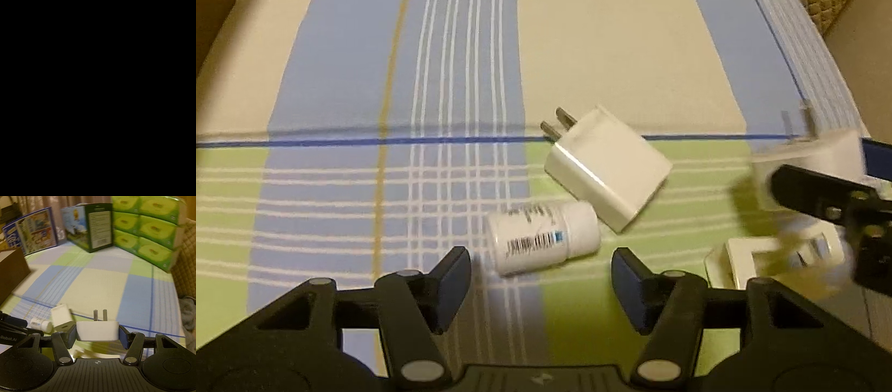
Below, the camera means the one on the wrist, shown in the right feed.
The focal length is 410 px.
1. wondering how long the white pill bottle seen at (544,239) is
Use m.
about 0.048 metres
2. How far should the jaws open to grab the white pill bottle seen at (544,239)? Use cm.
about 2.8 centimetres
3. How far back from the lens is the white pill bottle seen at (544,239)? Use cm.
about 16.5 centimetres
